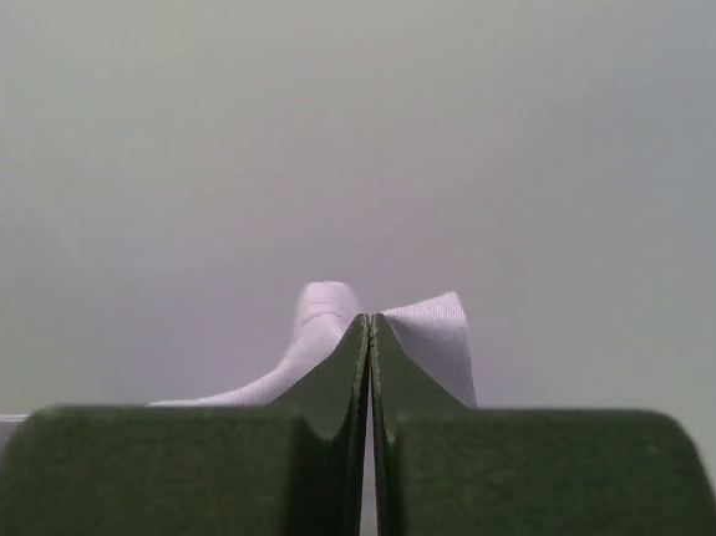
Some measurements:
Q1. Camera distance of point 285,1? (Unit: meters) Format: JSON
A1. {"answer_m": 0.402}

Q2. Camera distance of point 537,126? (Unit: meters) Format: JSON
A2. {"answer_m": 0.401}

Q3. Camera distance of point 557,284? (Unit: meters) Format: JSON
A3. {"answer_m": 0.466}

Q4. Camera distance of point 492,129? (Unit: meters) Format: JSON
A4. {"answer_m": 0.411}

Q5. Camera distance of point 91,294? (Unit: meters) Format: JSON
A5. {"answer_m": 0.616}

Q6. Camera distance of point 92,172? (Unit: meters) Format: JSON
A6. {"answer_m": 0.530}

